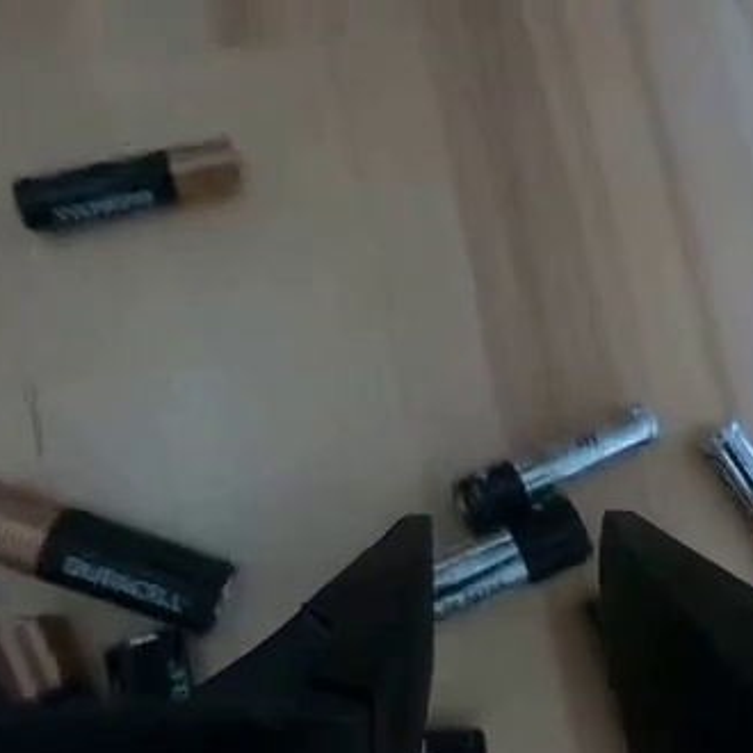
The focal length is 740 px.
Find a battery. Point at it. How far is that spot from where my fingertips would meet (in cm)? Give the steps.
Where the fingertips would meet: at (498, 542), depth ≈ 10.9 cm
Battery: at (496, 494), depth ≈ 14.5 cm
Forward = object depth - fingertip depth = 14.5 - 10.9 = 3.6 cm
Right of the fingertips ≈ 0.3 cm
Down from the fingertips ≈ -0.3 cm
Total distance = sqrt(forward^2 + right^2 + down^2) = sqrt(3.6^2 + 0.3^2 + (-0.3)^2) = 3.6 cm
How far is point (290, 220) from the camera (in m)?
0.156
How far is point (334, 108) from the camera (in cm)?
16.0
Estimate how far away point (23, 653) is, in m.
0.129
